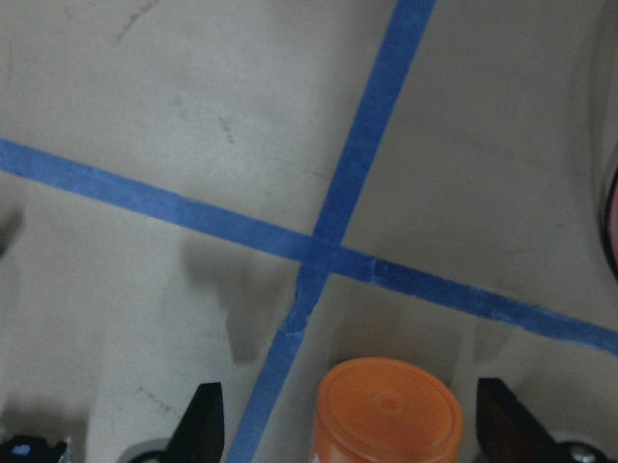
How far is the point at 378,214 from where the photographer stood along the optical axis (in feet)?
0.476

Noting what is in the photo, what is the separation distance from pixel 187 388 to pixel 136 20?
0.408 feet

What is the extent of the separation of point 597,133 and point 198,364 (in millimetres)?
154

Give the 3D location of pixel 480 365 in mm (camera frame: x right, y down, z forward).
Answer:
(63, 50, 168)

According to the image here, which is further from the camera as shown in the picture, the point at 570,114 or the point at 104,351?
the point at 104,351

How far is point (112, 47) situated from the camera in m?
0.124

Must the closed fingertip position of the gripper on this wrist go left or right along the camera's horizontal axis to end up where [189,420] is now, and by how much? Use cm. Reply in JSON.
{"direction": "left", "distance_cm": 4.6}

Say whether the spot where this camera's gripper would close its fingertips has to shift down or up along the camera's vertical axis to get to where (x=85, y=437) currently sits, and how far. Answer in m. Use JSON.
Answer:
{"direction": "down", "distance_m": 0.022}

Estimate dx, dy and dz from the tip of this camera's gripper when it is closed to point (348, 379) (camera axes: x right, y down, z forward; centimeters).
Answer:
(0.0, -0.8, -0.8)

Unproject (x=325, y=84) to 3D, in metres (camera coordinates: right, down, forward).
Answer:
(0.004, -0.043, 0.130)

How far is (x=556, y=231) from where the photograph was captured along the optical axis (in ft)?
0.490

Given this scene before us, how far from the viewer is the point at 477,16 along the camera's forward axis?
0.410 feet

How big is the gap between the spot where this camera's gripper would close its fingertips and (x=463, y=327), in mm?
48

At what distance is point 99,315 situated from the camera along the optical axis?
154 millimetres

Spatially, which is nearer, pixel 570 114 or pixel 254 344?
pixel 570 114

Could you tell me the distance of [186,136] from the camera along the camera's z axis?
0.134 metres

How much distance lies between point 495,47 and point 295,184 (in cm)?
7.0

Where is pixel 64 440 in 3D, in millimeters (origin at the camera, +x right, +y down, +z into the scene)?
(-96, 81, 174)

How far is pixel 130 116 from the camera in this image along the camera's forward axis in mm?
131

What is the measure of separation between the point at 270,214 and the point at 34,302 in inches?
3.41

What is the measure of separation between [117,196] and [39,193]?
0.078ft

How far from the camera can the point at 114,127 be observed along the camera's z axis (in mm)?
132

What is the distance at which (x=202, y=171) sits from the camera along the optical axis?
0.138 metres

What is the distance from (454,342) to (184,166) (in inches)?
4.45
